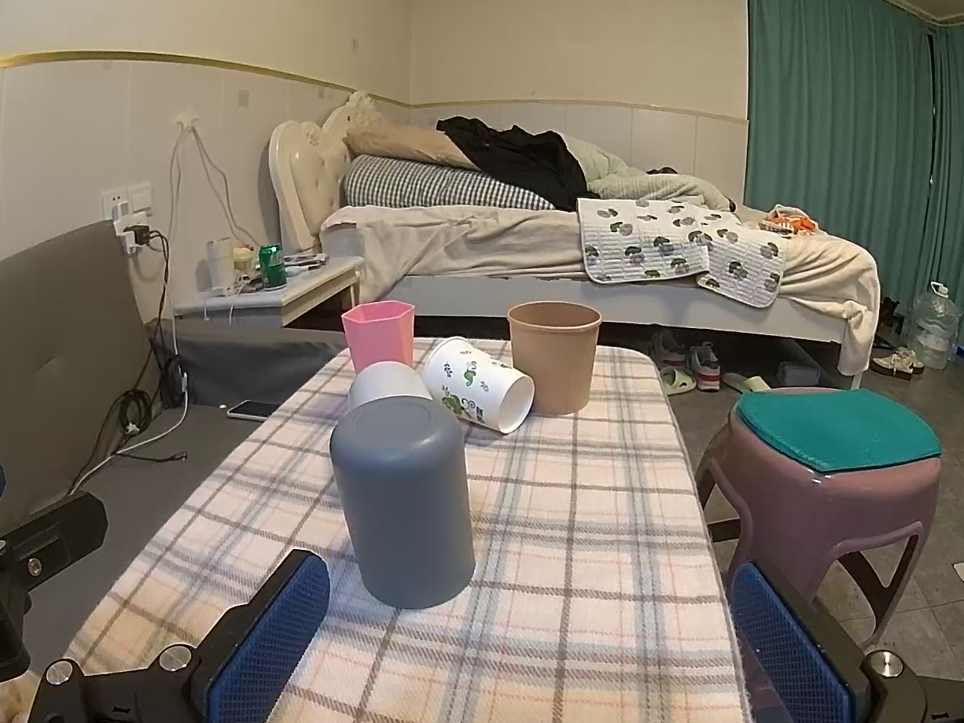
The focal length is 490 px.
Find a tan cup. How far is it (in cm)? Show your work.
Location: (553, 337)
Endpoints: (513, 358), (594, 358)
Size in pixels = 594 - 513 = 81 px
Actual size ≈ 7.3 cm
Depth = focal length · actual size / size in pixels = 490 · 7.3 / 81 = 44.2 cm
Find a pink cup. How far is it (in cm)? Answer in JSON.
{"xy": [377, 329], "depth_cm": 40.7}
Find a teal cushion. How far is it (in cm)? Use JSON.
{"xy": [832, 432], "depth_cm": 50.7}
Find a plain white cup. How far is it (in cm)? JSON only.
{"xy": [382, 379], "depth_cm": 35.6}
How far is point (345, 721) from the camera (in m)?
0.18
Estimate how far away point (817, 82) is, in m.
2.15
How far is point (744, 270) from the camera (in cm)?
137.0
